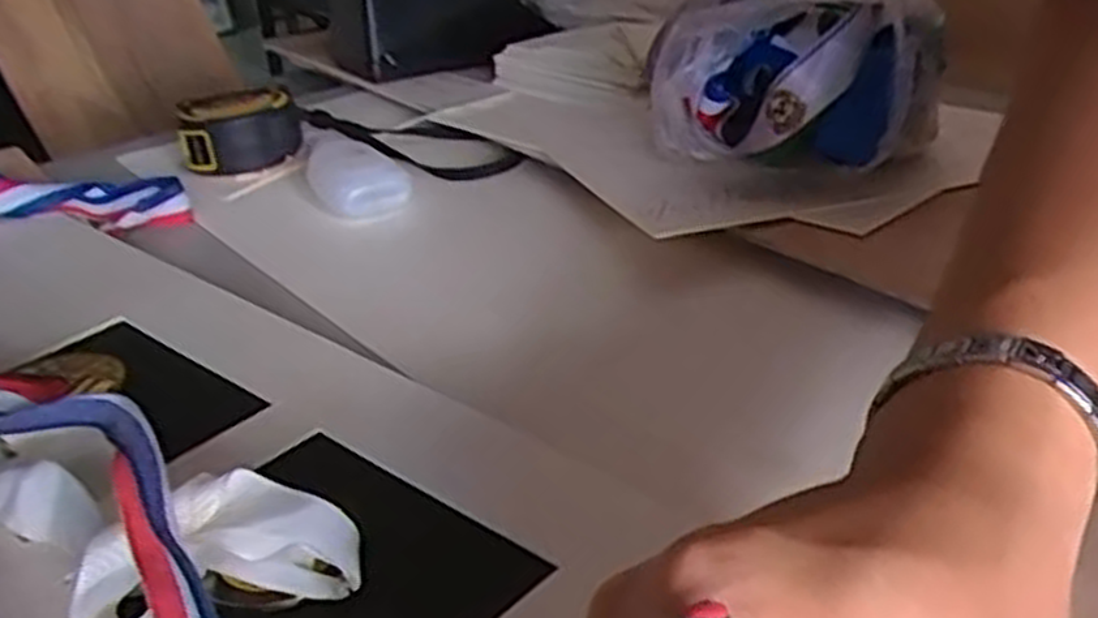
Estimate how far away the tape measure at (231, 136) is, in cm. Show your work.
Endpoints: (176, 131), (302, 131)
Actual size ≈ 6.9 cm
Size in pixels = 302 - 176 = 126 px
Focal length ≈ 1030 px
Distance = focal length · actual size / size in pixels = 1030 · 6.9 / 126 = 56.4 cm
